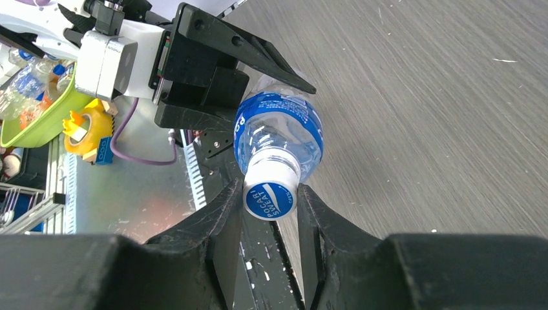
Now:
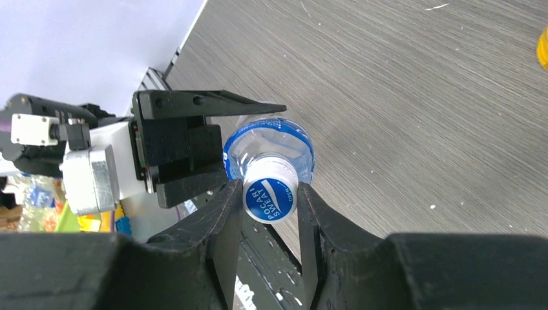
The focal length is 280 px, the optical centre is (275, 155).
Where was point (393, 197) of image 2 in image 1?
[399, 210]
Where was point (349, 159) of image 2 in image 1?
[370, 163]
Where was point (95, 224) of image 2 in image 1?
[80, 132]
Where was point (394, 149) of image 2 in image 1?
[417, 168]
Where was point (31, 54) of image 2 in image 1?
out of view
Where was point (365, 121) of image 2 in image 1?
[399, 134]
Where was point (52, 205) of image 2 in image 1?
[38, 98]
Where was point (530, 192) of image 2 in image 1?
hidden
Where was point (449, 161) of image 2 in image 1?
[464, 196]
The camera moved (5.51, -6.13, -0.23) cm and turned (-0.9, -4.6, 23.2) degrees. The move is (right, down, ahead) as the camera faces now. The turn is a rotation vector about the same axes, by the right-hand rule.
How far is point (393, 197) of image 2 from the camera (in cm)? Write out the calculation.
Same point in image 1: (399, 210)
Lens distortion: small
Without the rotation = (399, 210) rotated by (0.9, 4.6, -23.2) degrees = (438, 148)
Shift in y = 148 − 197 = -49 px
Pixels from centre = 148 − 155 = -7 px
Depth = (focal length × move down − pixels from centre × move ahead) / shift = (280 × (-6.13) − (-7) × (-0.23)) / (-49) = (-1716.4 − 1.61) / (-49) = -1718.01 / (-49) = 35.1 cm
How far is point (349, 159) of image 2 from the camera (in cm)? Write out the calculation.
Same point in image 1: (370, 163)
Lens distortion: small
Without the rotation = (370, 163) rotated by (0.9, 4.6, -23.2) degrees = (390, 115)
Shift in y = 115 − 159 = -44 px
Pixels from centre = 115 − 155 = -40 px
Depth = (focal length × move down − pixels from centre × move ahead) / shift = (280 × (-6.13) − (-40) × (-0.23)) / (-44) = (-1716.4 − 9.2) / (-44) = -1725.6 / (-44) = 39.2 cm
